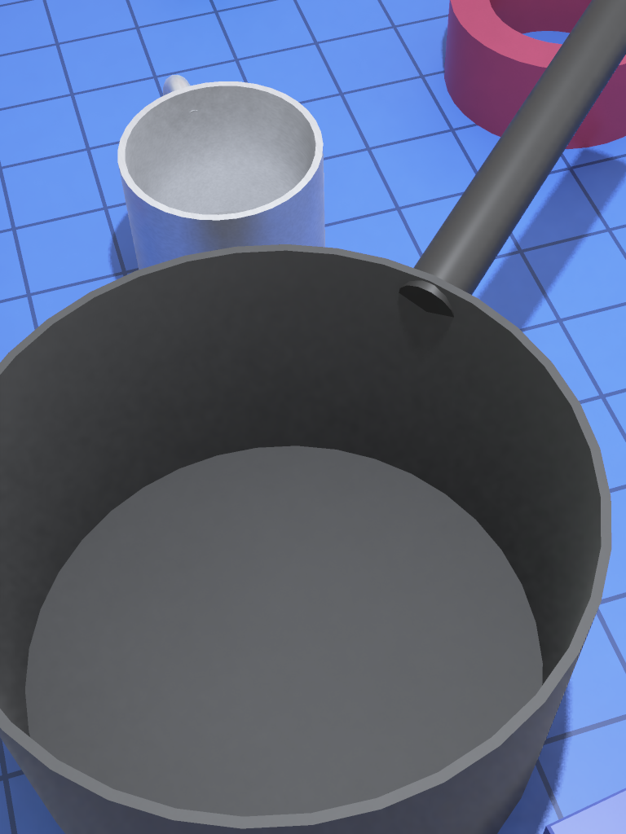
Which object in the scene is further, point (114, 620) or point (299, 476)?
point (299, 476)

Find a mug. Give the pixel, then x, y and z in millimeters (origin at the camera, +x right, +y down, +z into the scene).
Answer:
[221, 171], at (-42, -113, 575)

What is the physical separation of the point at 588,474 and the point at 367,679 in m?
0.124

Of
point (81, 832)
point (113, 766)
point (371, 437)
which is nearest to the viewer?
point (81, 832)

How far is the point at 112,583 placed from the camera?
47.7 centimetres

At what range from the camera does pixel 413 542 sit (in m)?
0.484

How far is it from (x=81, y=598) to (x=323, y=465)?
0.358ft

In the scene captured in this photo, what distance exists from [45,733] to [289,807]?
3.57 inches

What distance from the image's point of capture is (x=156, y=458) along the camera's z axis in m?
0.494

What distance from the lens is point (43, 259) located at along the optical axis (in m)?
0.585

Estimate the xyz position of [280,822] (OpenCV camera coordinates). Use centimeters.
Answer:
(-0.8, 10.0, 30.9)

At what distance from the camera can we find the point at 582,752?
43.7 centimetres

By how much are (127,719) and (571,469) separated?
18.0 centimetres

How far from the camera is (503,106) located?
61.3cm

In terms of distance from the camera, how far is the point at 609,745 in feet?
1.438

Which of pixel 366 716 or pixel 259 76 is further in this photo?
pixel 259 76

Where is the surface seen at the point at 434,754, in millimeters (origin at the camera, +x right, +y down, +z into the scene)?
(42, 117, 434)

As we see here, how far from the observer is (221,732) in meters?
0.440
